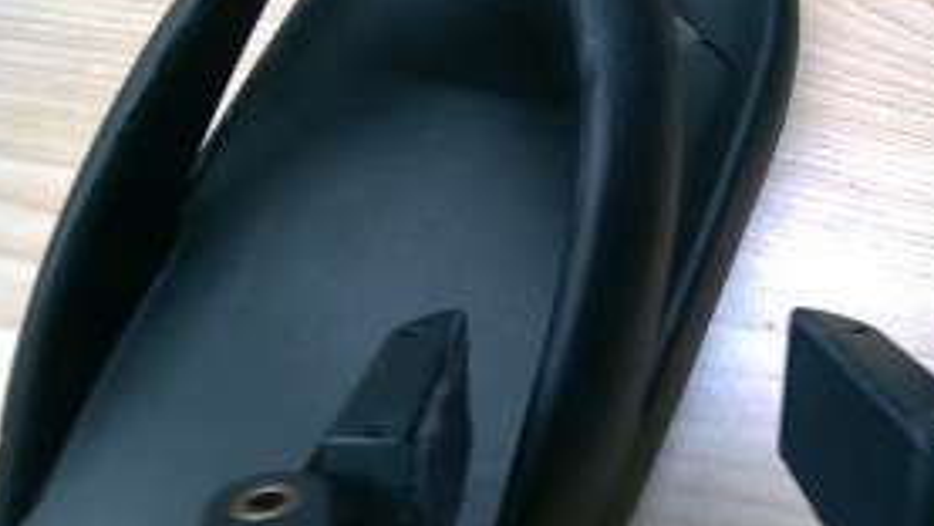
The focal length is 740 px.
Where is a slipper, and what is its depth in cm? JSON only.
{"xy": [483, 153], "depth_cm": 17.3}
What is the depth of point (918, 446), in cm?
6.9
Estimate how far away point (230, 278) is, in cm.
15.8
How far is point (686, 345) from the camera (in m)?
0.149
